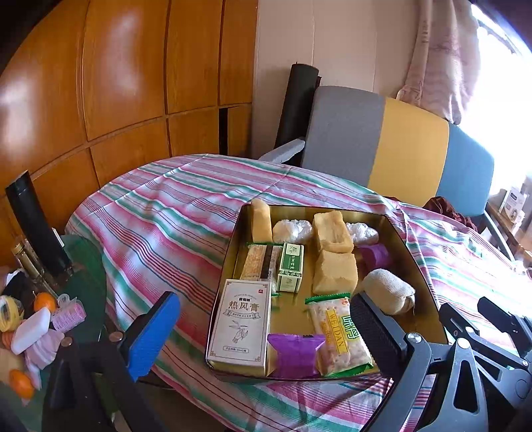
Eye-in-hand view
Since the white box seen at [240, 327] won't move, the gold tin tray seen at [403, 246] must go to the left in the image to meet it.
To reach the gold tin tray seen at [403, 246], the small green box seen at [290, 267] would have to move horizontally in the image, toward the right.
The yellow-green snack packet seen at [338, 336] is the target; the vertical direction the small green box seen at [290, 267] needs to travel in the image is down.
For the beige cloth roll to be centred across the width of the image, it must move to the left.
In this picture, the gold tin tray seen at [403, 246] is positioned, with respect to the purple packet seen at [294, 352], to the right.
